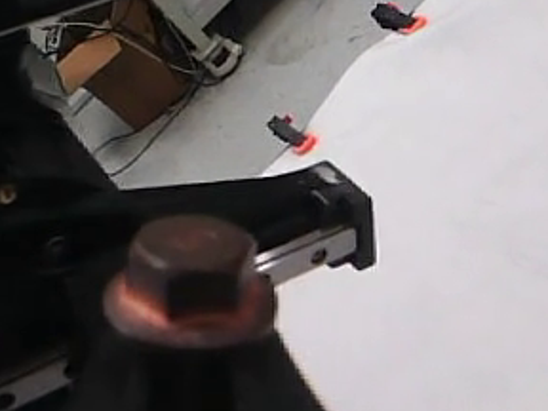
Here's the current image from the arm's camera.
Could you check which is nearer to the camera, the point at (214, 111) or the point at (31, 8)? Answer in a sentence.
Of the point at (214, 111) and the point at (31, 8), nearest the camera position is the point at (31, 8).
From where the camera stands, is the point at (130, 97) or the point at (508, 189) closer? Answer in a sentence.
Of the point at (130, 97) and the point at (508, 189), nearest the camera position is the point at (508, 189).
What distance is there between the point at (508, 189) and the point at (214, 111) (metres)? Round it. Answer in a sentence.
The point at (214, 111) lies at a distance from the point at (508, 189) of about 1.93 m.
How far does the point at (429, 328) lie from the point of view of this shot (metres)? Round it. Answer in a sentence.
From the lens, the point at (429, 328) is about 0.54 m away.
Tell me if the point at (463, 71) is farther away than the point at (97, 137). Answer yes or no.
no
So how far is the point at (463, 71) from the point at (97, 137) (metres)? Round it. Answer in a sentence.
The 3D distance between the point at (463, 71) and the point at (97, 137) comes to 2.29 m.
